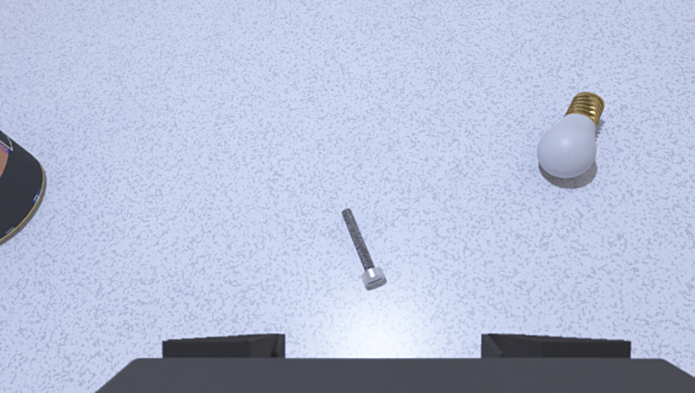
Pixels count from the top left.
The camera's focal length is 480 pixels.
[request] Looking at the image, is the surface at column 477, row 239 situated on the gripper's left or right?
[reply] right
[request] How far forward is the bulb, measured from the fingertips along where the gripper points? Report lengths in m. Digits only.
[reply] 0.091
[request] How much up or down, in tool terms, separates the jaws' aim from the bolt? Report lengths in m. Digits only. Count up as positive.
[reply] 0.017
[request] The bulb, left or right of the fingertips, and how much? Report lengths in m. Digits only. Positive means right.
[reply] 0.099
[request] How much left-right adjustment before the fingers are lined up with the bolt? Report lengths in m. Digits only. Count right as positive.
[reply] -0.004
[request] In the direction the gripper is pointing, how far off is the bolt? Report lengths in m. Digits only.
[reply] 0.097
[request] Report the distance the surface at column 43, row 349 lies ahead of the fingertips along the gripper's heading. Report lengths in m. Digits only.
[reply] 0.103
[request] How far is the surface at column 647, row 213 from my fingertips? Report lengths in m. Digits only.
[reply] 0.172
